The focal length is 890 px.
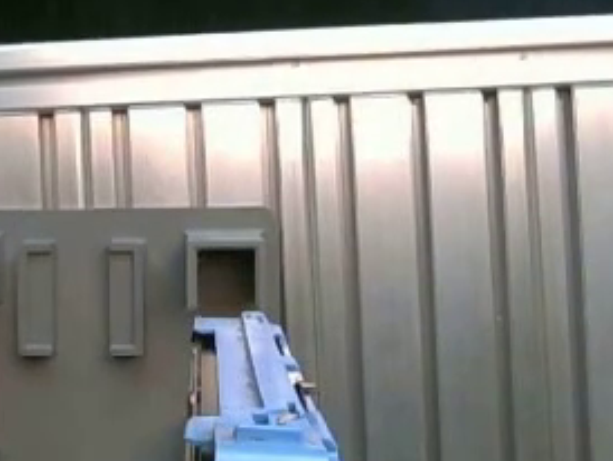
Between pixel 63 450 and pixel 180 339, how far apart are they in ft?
0.276

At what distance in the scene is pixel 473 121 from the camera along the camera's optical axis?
0.482 meters

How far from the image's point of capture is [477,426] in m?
0.493

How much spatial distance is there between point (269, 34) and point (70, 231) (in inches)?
5.81

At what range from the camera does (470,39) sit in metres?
0.476

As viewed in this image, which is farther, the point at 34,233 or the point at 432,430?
the point at 432,430

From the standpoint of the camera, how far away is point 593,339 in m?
0.496

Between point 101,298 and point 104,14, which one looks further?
point 104,14

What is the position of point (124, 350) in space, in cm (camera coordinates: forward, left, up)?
(45.2, 9.4, -6.1)

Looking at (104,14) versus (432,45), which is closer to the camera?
(432,45)

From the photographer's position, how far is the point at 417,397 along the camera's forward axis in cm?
48.9

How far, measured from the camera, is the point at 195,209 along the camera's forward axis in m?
0.461

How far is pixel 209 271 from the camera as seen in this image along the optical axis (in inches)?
18.18

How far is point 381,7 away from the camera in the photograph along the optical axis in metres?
1.258

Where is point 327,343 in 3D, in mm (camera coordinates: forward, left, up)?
(482, -10, -59)

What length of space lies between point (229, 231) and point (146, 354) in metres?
0.077

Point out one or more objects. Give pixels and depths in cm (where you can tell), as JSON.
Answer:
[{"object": "ribbed counter", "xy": [607, 276], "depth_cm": 49.4}, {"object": "grey fixture plate", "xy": [68, 345], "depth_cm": 45.5}, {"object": "disk", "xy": [260, 424]}]
